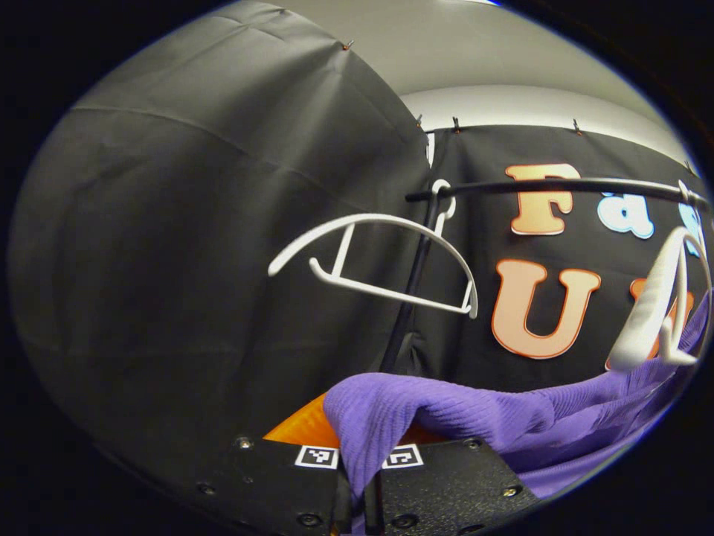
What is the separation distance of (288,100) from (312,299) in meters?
0.492

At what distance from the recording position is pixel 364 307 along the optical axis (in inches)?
24.32

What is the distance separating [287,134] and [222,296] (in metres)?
0.362

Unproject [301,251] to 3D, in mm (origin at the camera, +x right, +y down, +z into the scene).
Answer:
(-108, -37, 455)

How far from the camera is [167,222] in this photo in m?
0.251

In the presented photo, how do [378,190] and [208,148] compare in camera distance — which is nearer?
[208,148]

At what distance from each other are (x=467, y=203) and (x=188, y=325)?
0.882 metres

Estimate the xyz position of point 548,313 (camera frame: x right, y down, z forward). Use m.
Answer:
(0.524, 0.138, 0.485)

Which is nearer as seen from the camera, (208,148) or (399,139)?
(208,148)

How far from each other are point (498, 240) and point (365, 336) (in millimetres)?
525

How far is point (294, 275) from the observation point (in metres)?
0.444

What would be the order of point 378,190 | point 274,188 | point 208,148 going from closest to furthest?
point 208,148 < point 274,188 < point 378,190

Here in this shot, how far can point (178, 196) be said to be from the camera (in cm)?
25.6

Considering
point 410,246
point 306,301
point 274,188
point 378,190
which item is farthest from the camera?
point 410,246

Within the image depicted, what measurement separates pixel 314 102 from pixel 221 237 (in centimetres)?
41.1

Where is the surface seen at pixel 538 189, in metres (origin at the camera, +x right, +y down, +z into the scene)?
(0.203, -0.102, 0.195)

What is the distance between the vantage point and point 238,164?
0.325m

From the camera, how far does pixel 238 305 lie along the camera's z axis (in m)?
0.358

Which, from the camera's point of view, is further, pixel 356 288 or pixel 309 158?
pixel 309 158

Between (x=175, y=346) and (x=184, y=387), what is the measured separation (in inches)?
3.49

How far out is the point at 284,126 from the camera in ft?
1.237

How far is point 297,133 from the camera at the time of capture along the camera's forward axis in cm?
40.3

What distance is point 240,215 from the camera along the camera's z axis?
1.134 feet
